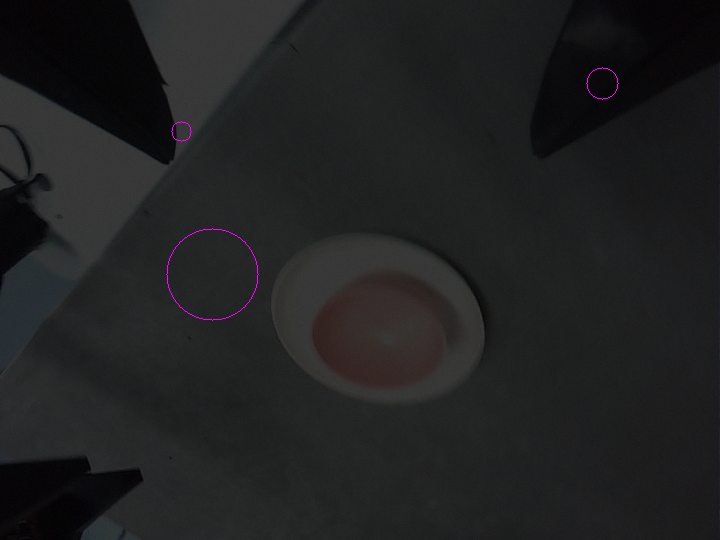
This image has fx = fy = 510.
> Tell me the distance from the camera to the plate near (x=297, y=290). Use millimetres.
505mm.
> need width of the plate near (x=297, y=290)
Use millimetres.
That'd be about 206mm.
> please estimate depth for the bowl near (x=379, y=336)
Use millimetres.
Its depth is about 507mm.
